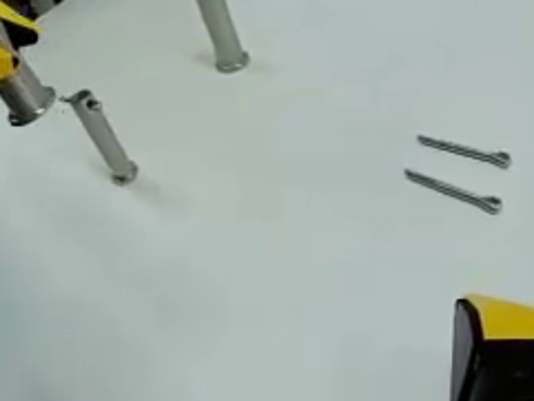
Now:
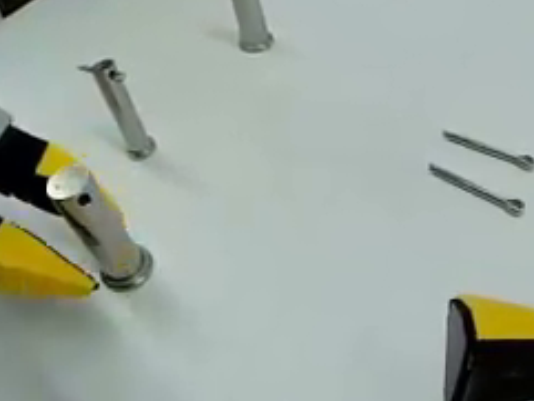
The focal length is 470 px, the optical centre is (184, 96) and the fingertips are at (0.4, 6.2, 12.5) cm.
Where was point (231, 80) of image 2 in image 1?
[209, 101]
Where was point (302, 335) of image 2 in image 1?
[291, 345]
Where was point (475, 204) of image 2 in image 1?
[452, 205]
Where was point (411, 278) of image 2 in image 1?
[392, 283]
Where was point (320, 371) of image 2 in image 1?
[310, 378]
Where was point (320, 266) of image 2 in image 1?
[303, 277]
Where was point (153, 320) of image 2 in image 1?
[149, 335]
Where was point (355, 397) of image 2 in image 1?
out of view
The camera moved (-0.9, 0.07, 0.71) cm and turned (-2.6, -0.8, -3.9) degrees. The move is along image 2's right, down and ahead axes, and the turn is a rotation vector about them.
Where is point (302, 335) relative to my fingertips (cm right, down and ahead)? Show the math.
Match in image 1: (291, 345)
Lens distortion: too large to triangulate
Depth ≈ 16.2 cm
Right of the camera ≈ 4.6 cm
Down from the camera ≈ 9.3 cm
Offset = (right, down, depth) - fingertips = (4.6, 9.3, 16.2) - (0.4, 6.2, 12.5) = (4.2, 3.1, 3.7) cm
Between the fingers? no
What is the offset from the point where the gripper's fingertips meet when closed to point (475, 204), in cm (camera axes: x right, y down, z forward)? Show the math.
Match in image 1: (452, 205)
Lens distortion: too large to triangulate
Depth ≈ 18.0 cm
Right of the camera ≈ 13.2 cm
Down from the camera ≈ 4.9 cm
Offset = (right, down, depth) - fingertips = (13.2, 4.9, 18.0) - (0.4, 6.2, 12.5) = (12.8, -1.3, 5.5) cm
Between the fingers? no
